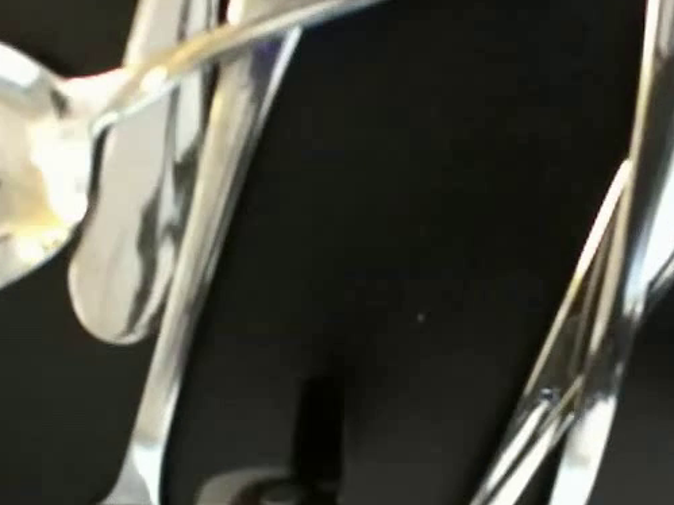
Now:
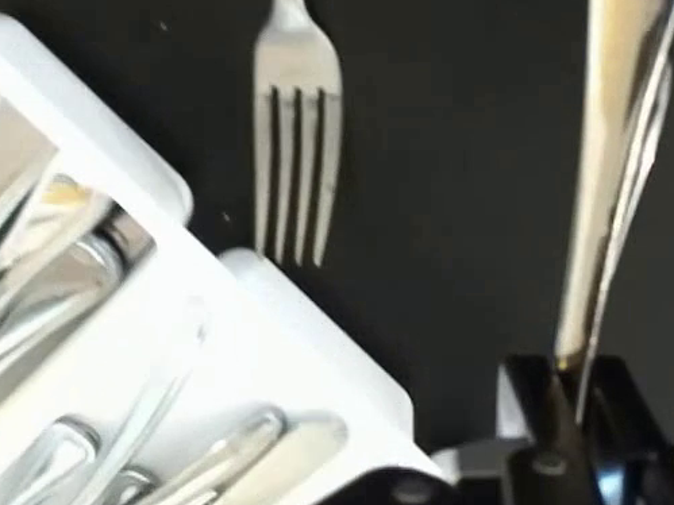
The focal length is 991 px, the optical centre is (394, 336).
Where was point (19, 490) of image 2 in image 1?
out of view
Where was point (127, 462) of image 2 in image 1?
out of view
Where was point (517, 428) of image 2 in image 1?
moved
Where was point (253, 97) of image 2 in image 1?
out of view
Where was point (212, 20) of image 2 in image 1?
[2, 491]
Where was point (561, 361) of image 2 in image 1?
moved
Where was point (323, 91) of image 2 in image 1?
out of view
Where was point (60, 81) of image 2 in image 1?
out of view
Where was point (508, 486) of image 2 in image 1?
on the gripper
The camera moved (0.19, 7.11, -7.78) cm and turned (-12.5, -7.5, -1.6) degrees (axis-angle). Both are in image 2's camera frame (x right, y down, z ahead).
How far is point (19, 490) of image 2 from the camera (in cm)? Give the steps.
Match in image 1: out of view, so can't triangulate
Depth by eye ~ 35.5 cm
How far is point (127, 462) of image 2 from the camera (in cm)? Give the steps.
Match in image 1: out of view, so can't triangulate
Depth by eye ~ 34.3 cm
